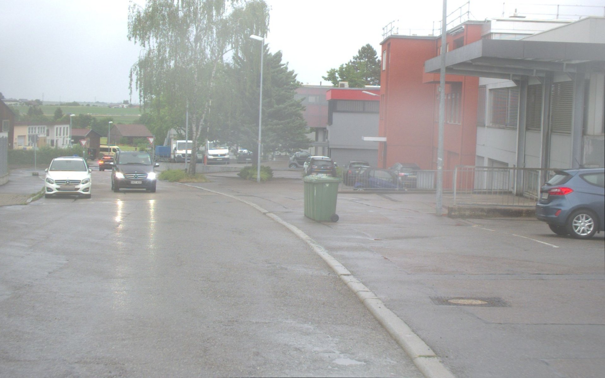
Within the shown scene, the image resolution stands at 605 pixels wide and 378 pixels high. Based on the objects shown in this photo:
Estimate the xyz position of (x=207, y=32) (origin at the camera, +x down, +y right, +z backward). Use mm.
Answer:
(-9303, -5726, -66434)

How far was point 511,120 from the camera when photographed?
2014 inches

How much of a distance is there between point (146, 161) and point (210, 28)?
60.4 ft

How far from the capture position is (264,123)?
218 ft

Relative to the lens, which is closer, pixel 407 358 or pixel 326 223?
pixel 407 358

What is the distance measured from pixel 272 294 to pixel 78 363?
430cm

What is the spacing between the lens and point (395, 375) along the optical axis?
26.1ft

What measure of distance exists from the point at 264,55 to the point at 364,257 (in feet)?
160

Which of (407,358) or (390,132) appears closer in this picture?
(407,358)

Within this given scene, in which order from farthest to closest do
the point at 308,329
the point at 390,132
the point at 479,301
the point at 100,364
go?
the point at 390,132
the point at 479,301
the point at 308,329
the point at 100,364

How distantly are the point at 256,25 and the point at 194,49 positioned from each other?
514 cm

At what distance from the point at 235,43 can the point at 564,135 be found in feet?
95.4

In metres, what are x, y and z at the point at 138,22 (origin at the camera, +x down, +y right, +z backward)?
(-9.96, -9.94, -66.35)

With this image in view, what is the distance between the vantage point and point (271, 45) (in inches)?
2537

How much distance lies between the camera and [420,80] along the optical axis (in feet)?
230

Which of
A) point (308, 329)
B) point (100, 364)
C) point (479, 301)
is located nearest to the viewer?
point (100, 364)

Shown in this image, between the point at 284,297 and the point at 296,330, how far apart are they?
238 cm

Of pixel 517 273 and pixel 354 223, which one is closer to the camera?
pixel 517 273

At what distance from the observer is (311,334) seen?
31.7 ft

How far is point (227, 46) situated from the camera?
2598 inches

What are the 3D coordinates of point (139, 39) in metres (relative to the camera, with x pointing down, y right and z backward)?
(-8.75, -9.72, -65.12)

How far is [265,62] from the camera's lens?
66298 millimetres

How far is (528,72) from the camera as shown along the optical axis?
132 ft
